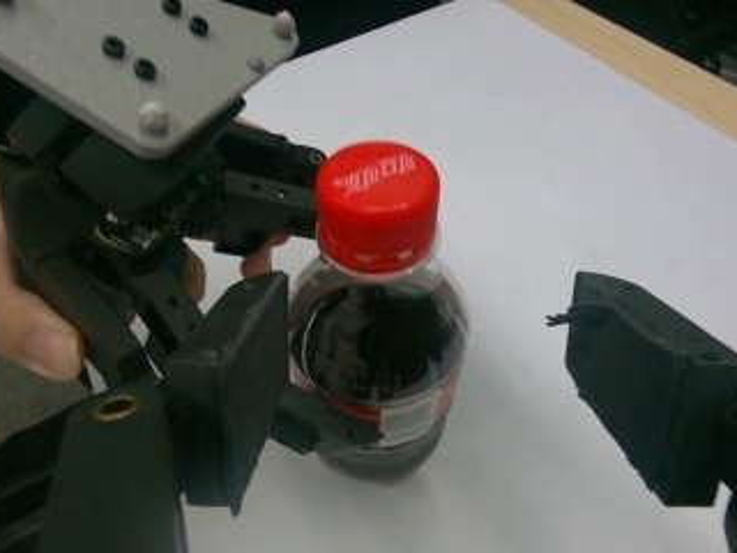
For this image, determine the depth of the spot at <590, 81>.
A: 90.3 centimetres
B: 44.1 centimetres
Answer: B
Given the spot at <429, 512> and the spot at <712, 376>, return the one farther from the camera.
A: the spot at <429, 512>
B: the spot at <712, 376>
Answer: A
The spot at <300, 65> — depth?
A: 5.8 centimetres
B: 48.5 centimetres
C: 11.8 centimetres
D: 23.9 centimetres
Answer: B
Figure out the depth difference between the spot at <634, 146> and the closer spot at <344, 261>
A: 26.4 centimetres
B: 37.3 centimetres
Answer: A
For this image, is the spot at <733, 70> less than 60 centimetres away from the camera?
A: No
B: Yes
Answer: A
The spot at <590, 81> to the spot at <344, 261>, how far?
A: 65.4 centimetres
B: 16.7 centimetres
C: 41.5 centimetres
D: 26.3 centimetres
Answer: C
